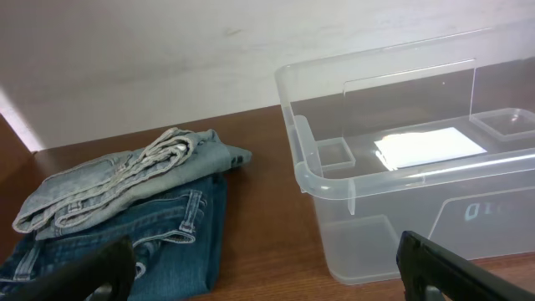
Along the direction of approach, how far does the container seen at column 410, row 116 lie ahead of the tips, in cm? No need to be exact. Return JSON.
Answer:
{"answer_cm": 35}
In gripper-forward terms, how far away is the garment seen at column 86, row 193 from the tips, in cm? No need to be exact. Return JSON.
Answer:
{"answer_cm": 19}
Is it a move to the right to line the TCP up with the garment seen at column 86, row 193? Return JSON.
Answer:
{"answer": false}
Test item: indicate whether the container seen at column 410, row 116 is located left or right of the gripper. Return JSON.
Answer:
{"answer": "right"}
